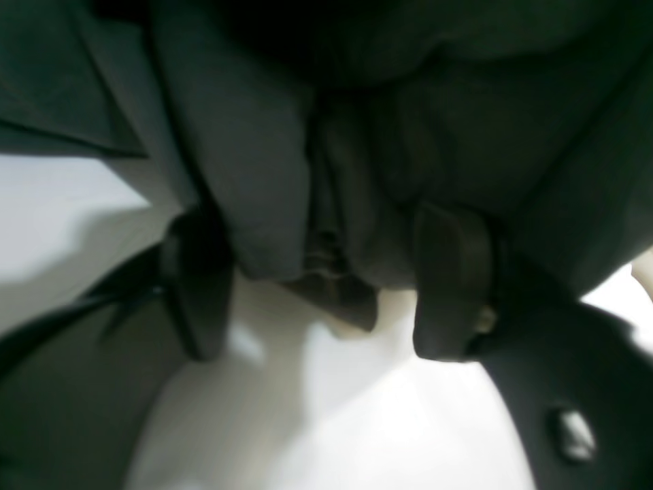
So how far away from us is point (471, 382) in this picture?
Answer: 14.8 centimetres from the camera.
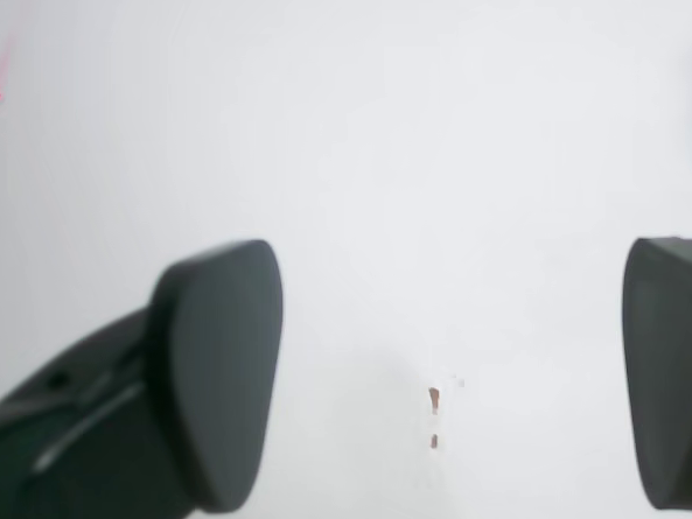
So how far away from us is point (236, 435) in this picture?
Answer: 9.7 centimetres from the camera.
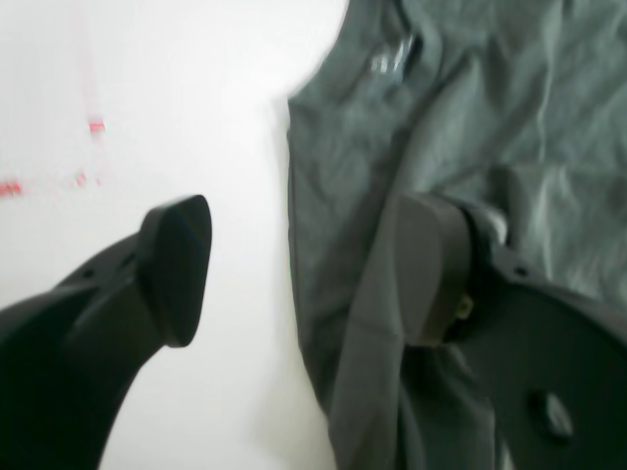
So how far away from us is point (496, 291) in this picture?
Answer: 7.6 centimetres from the camera.
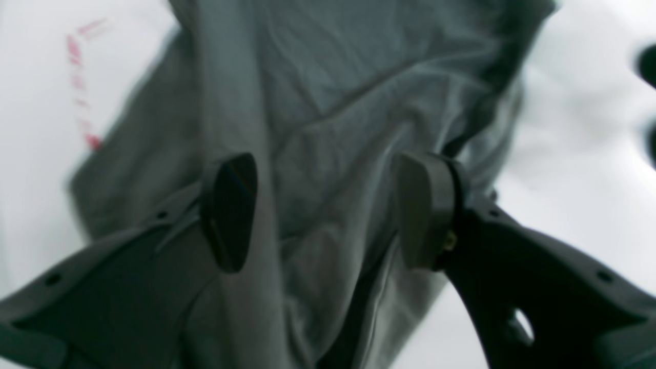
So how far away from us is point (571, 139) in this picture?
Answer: 20.2 centimetres from the camera.
